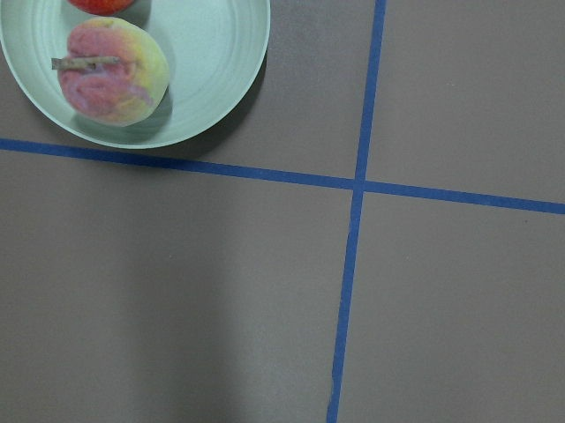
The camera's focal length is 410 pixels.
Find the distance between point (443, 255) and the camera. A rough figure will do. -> About 0.39m.
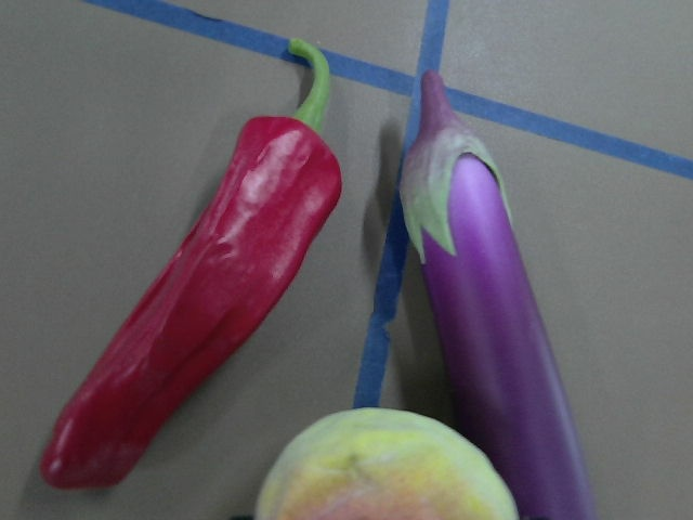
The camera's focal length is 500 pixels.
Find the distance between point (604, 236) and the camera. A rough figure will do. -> About 0.22m.
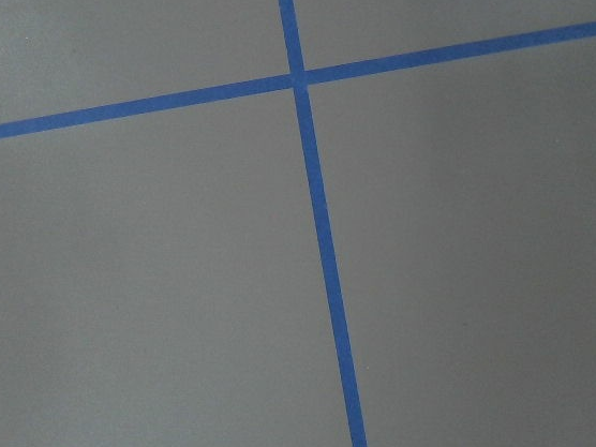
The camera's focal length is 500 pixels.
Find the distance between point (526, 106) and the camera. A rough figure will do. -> About 0.34m.
